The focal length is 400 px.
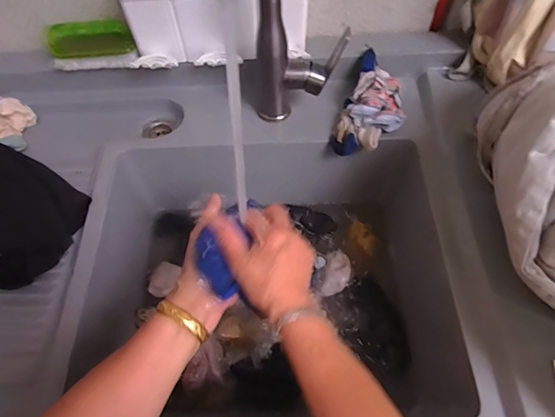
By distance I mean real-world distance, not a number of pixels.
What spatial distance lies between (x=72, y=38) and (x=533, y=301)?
69.9 centimetres

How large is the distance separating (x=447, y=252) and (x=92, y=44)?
0.583 m

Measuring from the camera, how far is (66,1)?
25.59 inches

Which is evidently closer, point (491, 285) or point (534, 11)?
point (491, 285)

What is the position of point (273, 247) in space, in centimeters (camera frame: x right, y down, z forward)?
(-0.5, 4.0, 38.8)

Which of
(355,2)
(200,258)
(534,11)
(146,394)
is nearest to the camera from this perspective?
(146,394)

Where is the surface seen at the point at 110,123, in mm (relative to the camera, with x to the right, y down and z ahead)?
(-292, -145, 700)

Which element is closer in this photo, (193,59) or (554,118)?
(554,118)

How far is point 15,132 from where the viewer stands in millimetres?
653

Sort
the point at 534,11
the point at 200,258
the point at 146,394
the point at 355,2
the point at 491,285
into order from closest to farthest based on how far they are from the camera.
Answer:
the point at 146,394
the point at 200,258
the point at 491,285
the point at 534,11
the point at 355,2

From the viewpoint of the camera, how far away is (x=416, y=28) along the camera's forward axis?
0.667m

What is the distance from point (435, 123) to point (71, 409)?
1.993 feet

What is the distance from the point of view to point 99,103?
684 mm

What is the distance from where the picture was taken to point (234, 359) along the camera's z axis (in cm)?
55.9

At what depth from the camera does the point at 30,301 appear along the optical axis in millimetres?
489

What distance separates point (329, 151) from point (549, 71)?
275mm

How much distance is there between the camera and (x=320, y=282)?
629 millimetres

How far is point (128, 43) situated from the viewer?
0.620m

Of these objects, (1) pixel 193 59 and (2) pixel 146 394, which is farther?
(1) pixel 193 59

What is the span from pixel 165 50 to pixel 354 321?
498mm

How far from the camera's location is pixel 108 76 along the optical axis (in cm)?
65.4

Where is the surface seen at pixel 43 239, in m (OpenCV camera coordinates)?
(-0.319, 0.044, 0.528)

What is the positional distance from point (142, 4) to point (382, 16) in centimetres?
35.3
